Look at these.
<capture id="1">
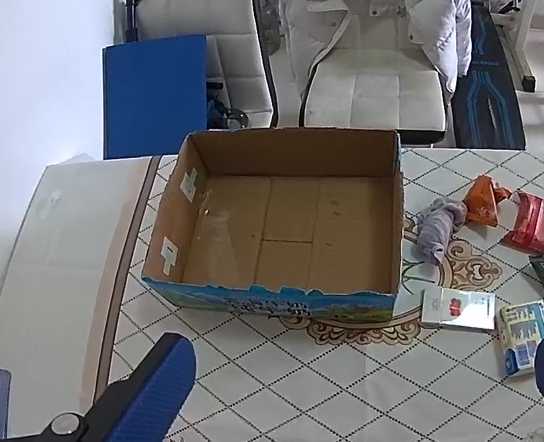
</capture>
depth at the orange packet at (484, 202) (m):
0.564
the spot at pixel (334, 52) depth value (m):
1.328
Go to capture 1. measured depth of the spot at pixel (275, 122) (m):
1.260
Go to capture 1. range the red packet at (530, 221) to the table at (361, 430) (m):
0.401
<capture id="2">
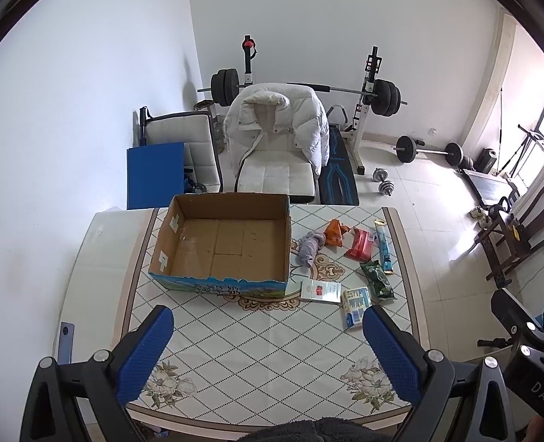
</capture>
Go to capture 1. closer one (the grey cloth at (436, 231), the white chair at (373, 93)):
grey cloth
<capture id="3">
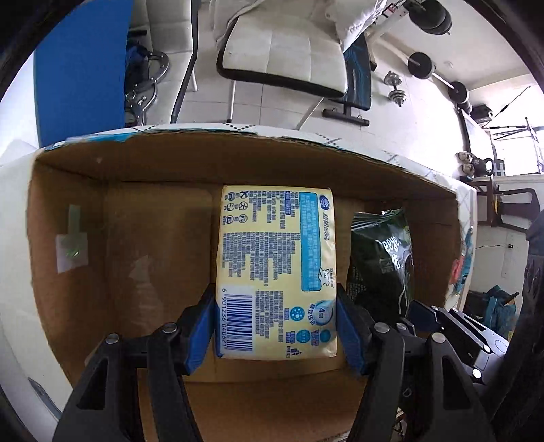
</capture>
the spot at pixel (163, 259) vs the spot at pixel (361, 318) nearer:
spot at pixel (361, 318)
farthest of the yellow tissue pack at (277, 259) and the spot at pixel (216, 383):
spot at pixel (216, 383)
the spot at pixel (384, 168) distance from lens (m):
0.111
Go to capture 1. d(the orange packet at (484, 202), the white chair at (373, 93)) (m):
0.738
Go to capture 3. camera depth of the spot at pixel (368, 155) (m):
0.103
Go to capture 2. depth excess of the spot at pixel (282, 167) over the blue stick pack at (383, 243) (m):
0.700
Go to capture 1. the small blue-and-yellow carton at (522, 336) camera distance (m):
0.449
